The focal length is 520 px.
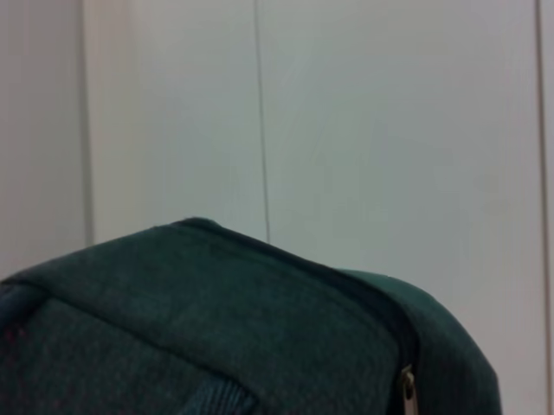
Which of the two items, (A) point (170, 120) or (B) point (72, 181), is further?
(B) point (72, 181)

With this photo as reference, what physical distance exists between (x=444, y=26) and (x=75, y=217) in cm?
115.6

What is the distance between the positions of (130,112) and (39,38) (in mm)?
475

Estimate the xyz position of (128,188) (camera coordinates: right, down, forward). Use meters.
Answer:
(-0.332, -0.046, 1.132)

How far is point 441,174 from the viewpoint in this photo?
0.526 metres

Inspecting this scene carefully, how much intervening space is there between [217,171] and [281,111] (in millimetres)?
181

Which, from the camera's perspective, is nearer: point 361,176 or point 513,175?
point 513,175

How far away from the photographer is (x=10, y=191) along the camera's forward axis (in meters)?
1.322

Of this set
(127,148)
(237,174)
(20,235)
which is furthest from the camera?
(20,235)

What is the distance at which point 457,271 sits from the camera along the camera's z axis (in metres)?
0.522

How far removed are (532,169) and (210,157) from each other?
20.20 inches

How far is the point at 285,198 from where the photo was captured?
2.329 feet

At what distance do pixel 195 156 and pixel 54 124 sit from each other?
671 mm

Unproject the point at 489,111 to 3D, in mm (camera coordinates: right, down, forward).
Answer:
(189, -90, 483)

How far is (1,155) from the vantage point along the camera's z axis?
1.306 metres

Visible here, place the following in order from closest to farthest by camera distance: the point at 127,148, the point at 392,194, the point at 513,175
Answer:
the point at 513,175, the point at 392,194, the point at 127,148

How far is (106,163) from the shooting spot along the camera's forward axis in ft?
3.974

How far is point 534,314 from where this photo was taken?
469 mm

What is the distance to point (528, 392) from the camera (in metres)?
0.479

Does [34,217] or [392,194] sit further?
[34,217]

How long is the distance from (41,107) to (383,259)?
1101mm

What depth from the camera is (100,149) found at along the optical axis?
1.215 m

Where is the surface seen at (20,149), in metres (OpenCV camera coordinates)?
(-0.659, -0.152, 1.329)
